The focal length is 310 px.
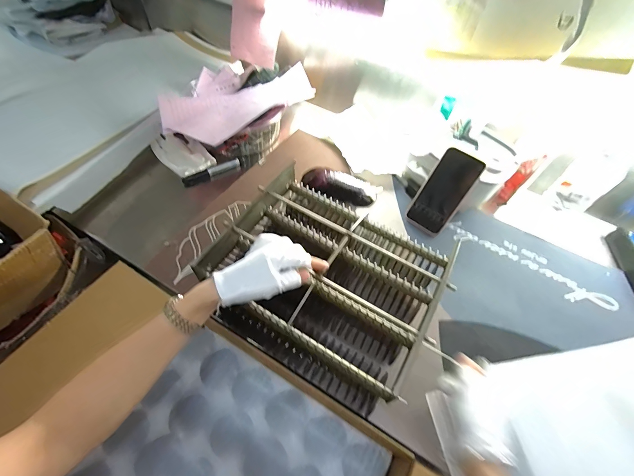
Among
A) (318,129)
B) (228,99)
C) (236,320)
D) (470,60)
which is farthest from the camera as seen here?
(318,129)

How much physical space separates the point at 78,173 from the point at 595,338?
37.34 inches

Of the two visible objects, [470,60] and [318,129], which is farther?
[318,129]

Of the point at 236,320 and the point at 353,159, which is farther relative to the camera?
the point at 353,159

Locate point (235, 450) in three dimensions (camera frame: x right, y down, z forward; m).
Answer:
(-0.123, 0.318, 0.464)

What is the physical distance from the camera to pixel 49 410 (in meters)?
0.32

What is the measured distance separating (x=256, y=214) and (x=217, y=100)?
0.35 m

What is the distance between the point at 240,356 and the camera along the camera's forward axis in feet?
1.73

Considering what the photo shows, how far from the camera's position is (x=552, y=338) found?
499 mm

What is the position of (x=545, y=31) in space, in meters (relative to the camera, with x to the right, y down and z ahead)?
(0.383, -0.345, 0.519)

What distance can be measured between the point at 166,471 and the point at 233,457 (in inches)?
3.70

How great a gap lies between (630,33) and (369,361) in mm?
623

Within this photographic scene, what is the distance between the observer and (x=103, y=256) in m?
0.58

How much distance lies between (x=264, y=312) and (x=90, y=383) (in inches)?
7.93

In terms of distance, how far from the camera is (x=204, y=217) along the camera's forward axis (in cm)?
60.2

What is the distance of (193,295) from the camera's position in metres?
0.37

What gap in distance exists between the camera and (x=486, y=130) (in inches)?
25.42

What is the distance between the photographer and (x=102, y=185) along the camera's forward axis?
60.2 centimetres

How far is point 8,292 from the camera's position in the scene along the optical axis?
47.7 cm

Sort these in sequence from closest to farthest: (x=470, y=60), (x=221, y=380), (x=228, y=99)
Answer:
(x=221, y=380) < (x=470, y=60) < (x=228, y=99)

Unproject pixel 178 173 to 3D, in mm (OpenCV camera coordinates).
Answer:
(-293, -136, 657)

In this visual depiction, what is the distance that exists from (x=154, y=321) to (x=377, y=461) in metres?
0.38

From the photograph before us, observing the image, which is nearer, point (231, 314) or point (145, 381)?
point (145, 381)
